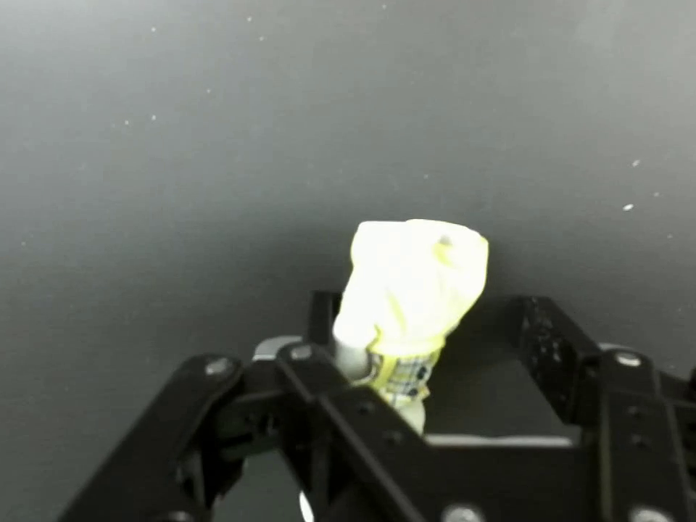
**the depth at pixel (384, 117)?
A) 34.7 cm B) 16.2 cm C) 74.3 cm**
B

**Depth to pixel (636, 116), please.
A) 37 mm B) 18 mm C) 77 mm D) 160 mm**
D

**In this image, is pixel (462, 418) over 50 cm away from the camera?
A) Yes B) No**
B

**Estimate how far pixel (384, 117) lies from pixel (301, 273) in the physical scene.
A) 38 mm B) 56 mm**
B

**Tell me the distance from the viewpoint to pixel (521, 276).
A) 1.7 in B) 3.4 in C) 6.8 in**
C

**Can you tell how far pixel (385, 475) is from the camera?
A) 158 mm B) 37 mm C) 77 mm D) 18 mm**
C

